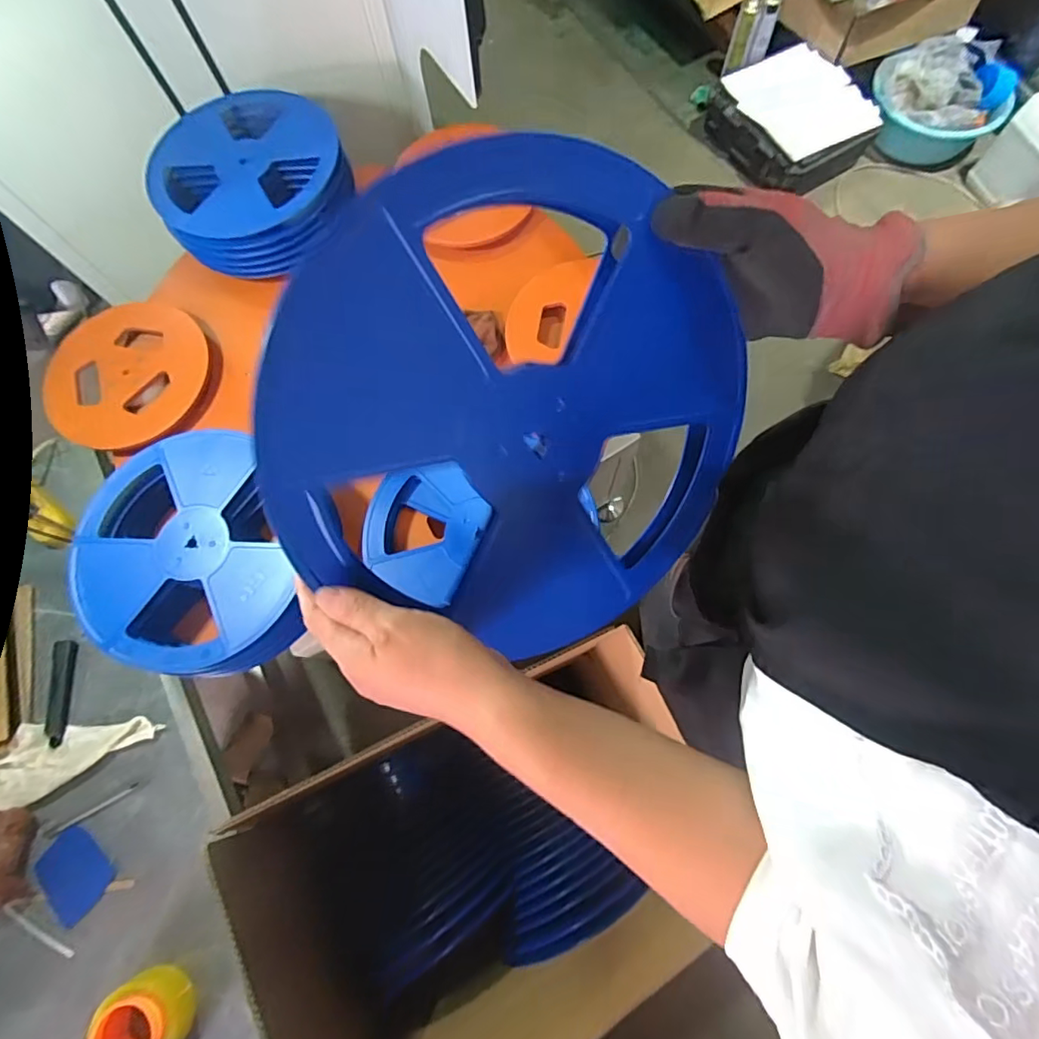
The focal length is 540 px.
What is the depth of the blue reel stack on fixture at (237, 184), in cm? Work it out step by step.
Edge pixels: (144, 184), (354, 184)
True span ≈ 36.1 cm
Span in the image = 354 - 144 = 210 px
Depth = focal length * true span / span in the image = 540 * 36.1 / 210 = 92.8 cm
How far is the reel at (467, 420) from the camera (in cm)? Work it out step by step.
Edge pixels: (513, 130), (513, 663)
True span ≈ 34.0 cm
Span in the image = 663 - 130 = 533 px
Depth = focal length * true span / span in the image = 540 * 34.0 / 533 = 34.4 cm
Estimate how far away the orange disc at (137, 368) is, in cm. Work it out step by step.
Edge pixels: (44, 377), (209, 377)
True span ≈ 27.5 cm
Span in the image = 209 - 44 = 165 px
Depth = focal length * true span / span in the image = 540 * 27.5 / 165 = 90.0 cm
